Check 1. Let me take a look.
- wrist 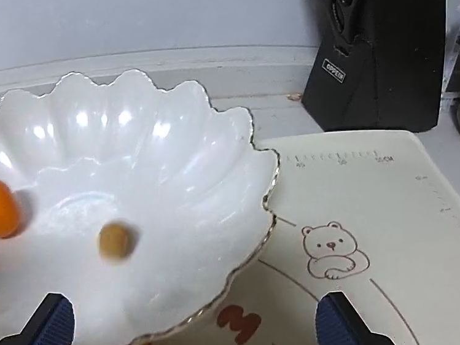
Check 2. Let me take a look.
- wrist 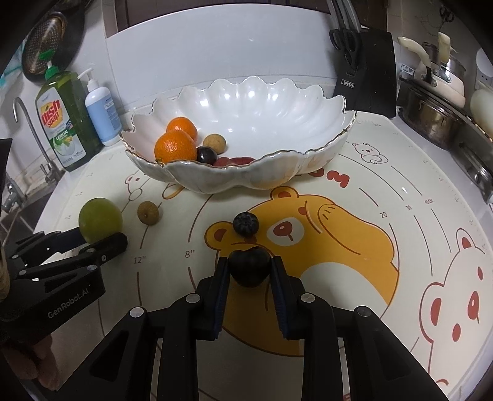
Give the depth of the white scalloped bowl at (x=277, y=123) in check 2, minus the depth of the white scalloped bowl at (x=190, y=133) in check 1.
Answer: -55 millimeters
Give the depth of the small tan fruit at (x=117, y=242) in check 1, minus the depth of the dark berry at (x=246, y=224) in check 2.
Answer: 125 millimeters
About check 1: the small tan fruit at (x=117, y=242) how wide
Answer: 29 millimeters
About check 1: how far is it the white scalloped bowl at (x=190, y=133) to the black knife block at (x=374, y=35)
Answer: 204 millimeters
